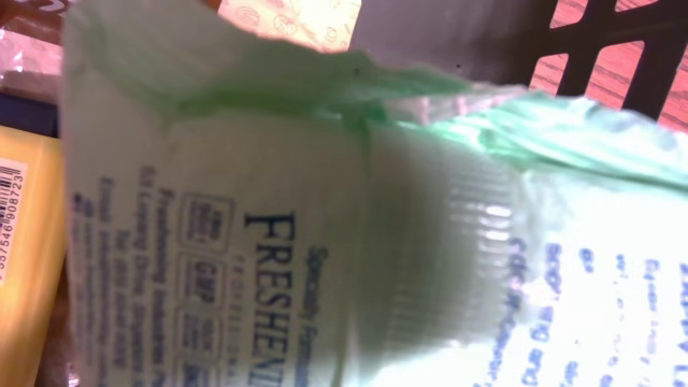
**Question:** Depth of the box at (28,226) from the viewer? I need it in inches. Leave out the unit.
**Answer:** 3.4

**Question:** Tell me how far it is between the box at (28,226) and pixel (531,75). I need it in inches. Leave out the unit.
**Answer:** 6.6

**Question:** Work out which of pixel (471,15) and pixel (44,357) is closer to the camera.
**Answer:** pixel (44,357)

**Question:** what is distance of pixel (46,139) to the camera
I need it in inches. Leave out the unit.
**Answer:** 3.4

**Question:** Does the gap between the lens and pixel (22,22) exceed 6.4 inches? Answer yes or no.
**Answer:** No

**Question:** Estimate how far from the lens pixel (20,70) is. I need it in inches. Leave out the unit.
**Answer:** 3.5

**Question:** Let me know the depth of pixel (531,75). I need it in inches. Leave out the unit.
**Answer:** 5.2

**Question:** What's the distance to pixel (435,65) from the camera position? I need it in inches. Leave out the unit.
**Answer:** 5.4

